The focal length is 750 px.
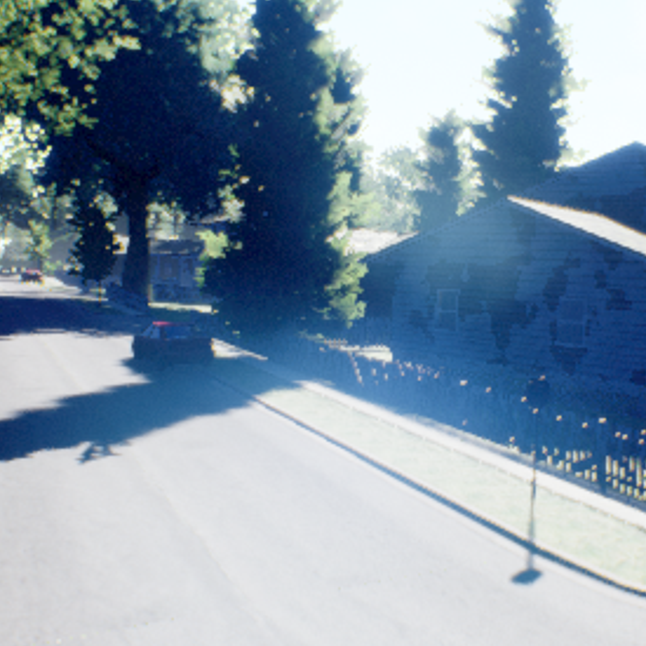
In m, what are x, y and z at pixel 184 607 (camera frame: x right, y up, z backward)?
(-1.55, -3.30, -9.06)

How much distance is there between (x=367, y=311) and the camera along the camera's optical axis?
47.3 m

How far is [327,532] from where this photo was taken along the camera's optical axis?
11621mm

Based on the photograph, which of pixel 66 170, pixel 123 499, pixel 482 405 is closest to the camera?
pixel 123 499

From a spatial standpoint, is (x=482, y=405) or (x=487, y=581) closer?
(x=487, y=581)

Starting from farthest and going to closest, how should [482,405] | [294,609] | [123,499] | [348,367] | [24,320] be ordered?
[24,320], [348,367], [482,405], [123,499], [294,609]

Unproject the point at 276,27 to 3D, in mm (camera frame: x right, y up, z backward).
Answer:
(-1668, 11595, -29644)

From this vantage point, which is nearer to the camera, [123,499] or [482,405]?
[123,499]

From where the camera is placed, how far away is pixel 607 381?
2233 centimetres

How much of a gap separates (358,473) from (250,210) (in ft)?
56.5

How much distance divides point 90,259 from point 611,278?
144 feet

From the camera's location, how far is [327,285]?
30365 mm

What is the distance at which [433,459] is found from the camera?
15.8 meters

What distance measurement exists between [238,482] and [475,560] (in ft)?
17.0

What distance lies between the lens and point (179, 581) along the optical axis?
9.79 meters

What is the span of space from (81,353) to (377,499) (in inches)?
852

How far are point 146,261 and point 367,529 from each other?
2301 inches

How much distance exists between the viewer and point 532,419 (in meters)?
16.4

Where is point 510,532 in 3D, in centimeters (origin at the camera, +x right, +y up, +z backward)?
(297, -325, -1148)

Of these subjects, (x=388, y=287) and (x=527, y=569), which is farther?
(x=388, y=287)

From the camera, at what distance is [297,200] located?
29.8 metres

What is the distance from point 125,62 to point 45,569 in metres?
49.1

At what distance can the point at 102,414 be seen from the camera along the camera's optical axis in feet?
65.5
